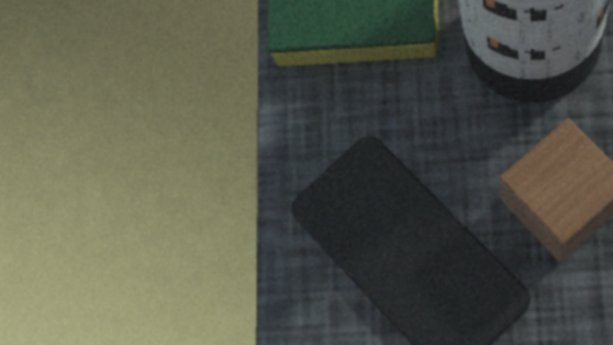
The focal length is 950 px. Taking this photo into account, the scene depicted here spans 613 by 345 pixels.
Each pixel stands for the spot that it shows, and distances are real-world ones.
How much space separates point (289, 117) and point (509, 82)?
0.15m

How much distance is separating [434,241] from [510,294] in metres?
0.06

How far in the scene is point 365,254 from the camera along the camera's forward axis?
58.7cm

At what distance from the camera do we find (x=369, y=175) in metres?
0.60

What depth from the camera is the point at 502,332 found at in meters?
0.56

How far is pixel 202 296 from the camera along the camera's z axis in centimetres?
126.1

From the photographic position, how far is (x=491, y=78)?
0.59 meters

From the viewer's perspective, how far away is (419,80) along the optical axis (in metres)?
0.62

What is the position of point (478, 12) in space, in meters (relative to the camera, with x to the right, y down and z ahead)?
(0.093, -0.086, 0.510)

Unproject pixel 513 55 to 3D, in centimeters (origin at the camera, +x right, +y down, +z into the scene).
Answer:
(11.8, -6.7, 53.5)

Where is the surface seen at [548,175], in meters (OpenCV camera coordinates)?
(0.137, 0.002, 0.529)

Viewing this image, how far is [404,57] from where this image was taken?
24.58 inches

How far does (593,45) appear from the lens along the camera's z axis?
552 millimetres

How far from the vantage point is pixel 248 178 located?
1.29 m
